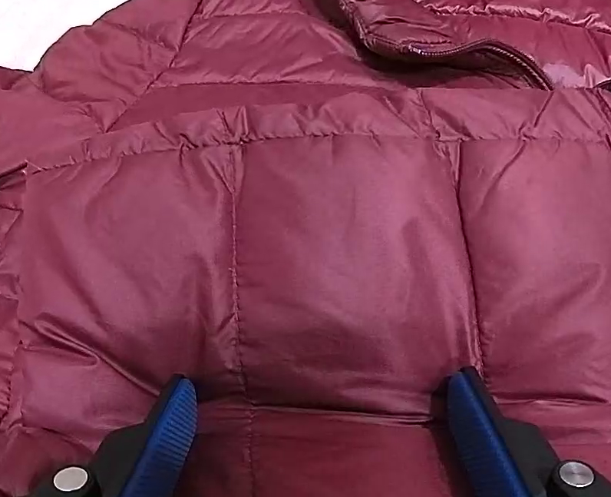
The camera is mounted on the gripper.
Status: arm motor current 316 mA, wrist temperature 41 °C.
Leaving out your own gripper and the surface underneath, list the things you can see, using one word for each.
Jacket
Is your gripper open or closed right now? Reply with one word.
Open
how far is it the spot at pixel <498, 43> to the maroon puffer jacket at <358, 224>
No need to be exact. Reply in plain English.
Roughly 0.12 m in a straight line.
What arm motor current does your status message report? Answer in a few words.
316 mA
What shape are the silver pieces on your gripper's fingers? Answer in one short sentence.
The silver pieces are round.
